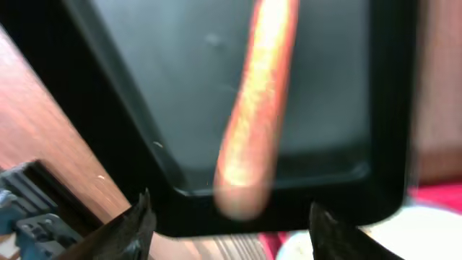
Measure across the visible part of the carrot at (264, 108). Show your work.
Real size ≈ 3.4 cm
Opposite edges: (235, 103), (284, 112)
Size in pixels = √((284 - 235)² + (112 - 103)²) = 50 px
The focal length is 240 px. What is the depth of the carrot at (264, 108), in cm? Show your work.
Distance = focal length × real size / size in pixels = 240 × 3.4 / 50 = 16.3 cm
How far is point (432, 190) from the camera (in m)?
0.17
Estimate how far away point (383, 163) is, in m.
0.16
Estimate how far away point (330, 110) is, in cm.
15.4
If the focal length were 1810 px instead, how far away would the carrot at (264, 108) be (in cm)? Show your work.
Distance = focal length × real size / size in pixels = 1810 × 3.4 / 50 = 123.1 cm
